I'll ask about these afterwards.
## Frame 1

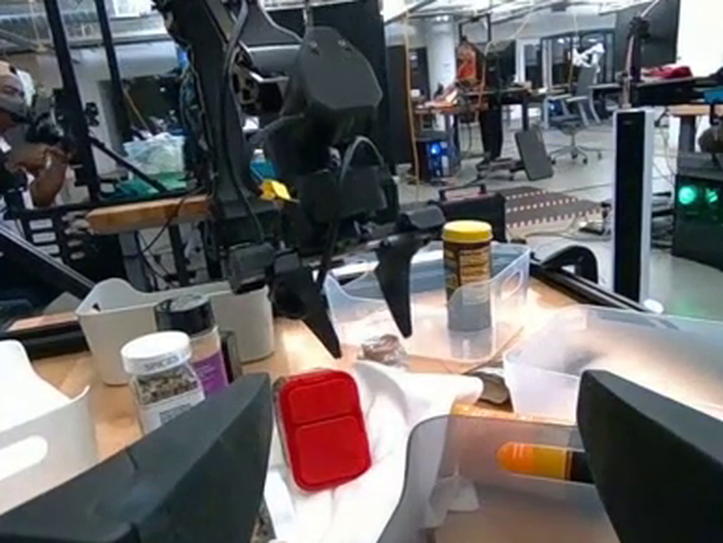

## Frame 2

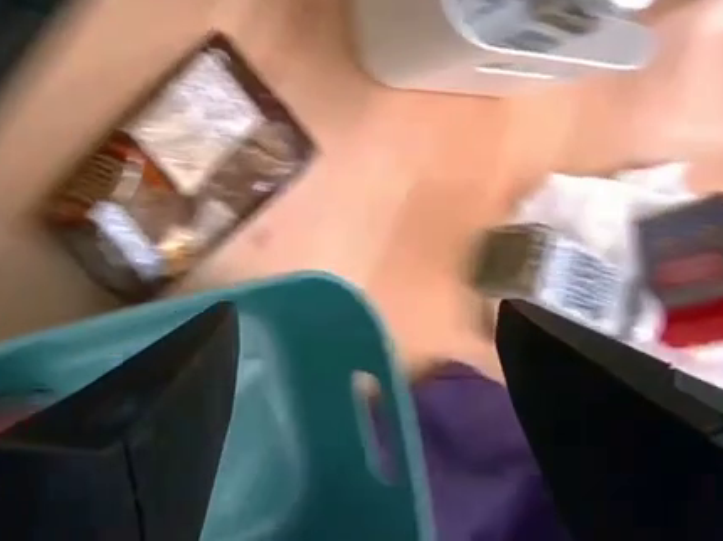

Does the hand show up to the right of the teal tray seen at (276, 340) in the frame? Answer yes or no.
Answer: yes
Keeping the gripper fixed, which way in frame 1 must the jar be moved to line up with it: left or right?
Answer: right
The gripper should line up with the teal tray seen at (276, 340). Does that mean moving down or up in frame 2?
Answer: down
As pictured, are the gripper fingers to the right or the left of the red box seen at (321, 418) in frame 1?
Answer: right
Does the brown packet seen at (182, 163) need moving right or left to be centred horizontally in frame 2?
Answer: right
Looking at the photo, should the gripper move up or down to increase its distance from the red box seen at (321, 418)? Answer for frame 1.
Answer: up
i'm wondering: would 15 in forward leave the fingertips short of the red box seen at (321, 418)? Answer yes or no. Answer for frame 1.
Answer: no
